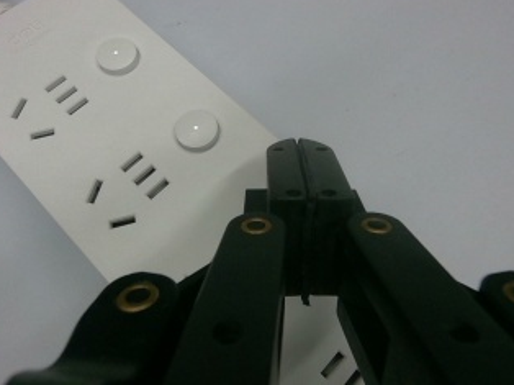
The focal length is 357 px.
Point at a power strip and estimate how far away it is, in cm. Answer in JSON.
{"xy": [89, 146], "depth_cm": 11.6}
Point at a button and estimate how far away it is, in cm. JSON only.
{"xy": [197, 129], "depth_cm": 11.6}
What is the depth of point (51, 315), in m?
0.126
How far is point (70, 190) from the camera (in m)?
0.111
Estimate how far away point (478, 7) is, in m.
0.179
